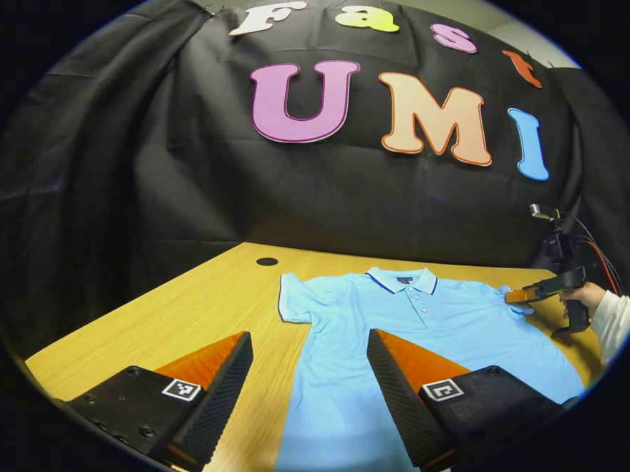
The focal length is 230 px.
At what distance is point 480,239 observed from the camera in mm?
545

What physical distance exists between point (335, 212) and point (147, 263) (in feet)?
2.165

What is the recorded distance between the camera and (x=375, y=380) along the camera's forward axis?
7.66 inches

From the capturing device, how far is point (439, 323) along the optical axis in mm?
303

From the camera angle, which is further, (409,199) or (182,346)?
(409,199)

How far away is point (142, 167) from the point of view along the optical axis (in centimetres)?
59.5

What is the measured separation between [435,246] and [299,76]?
670 mm

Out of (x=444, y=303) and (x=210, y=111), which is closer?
(x=444, y=303)

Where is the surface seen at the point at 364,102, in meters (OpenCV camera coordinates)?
(0.129, -0.403, 0.503)

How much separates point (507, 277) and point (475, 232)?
0.183m

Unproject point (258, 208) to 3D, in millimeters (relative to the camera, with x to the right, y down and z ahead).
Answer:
(-157, -87, 614)

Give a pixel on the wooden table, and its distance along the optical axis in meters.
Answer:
[199, 313], 0.303 meters

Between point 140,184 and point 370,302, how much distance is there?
803 millimetres

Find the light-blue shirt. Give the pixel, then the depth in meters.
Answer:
[428,320], 0.317 meters

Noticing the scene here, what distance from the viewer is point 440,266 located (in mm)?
563

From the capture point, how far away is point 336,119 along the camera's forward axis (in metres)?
0.524

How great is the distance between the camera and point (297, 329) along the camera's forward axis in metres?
0.293

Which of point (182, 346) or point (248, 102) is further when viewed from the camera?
point (248, 102)

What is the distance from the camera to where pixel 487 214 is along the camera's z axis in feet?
1.710
